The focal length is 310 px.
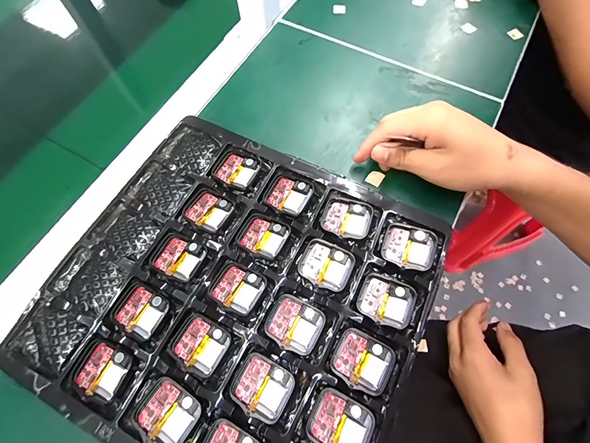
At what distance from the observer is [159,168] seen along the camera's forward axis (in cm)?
30.7

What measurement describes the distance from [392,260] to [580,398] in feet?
0.904

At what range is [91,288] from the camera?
0.865ft

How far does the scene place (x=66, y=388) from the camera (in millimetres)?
234

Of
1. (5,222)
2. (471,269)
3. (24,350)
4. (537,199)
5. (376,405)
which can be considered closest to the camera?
(376,405)

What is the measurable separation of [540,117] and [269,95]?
45.9cm

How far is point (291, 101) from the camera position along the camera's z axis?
1.185 ft

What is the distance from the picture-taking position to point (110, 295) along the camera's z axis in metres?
0.262

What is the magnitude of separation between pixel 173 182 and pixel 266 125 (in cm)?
11.7

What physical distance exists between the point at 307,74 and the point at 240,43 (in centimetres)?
10.1

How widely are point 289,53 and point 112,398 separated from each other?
1.319 feet

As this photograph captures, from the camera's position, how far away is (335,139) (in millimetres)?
343

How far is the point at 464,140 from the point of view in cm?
26.5

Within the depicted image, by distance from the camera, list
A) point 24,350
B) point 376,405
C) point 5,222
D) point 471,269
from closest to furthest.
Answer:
1. point 376,405
2. point 24,350
3. point 5,222
4. point 471,269

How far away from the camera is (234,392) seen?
0.229 metres

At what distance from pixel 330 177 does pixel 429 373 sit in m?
0.268

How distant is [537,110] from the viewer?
510 mm

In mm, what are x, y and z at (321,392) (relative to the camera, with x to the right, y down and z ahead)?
(20, 127, 232)

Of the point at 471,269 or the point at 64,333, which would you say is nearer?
the point at 64,333

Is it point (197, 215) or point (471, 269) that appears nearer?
point (197, 215)

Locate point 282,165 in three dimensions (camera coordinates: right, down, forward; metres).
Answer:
(-0.012, -0.054, 0.299)

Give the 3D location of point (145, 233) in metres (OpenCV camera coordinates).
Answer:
(-0.136, 0.011, 0.282)

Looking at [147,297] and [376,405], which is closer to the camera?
[376,405]
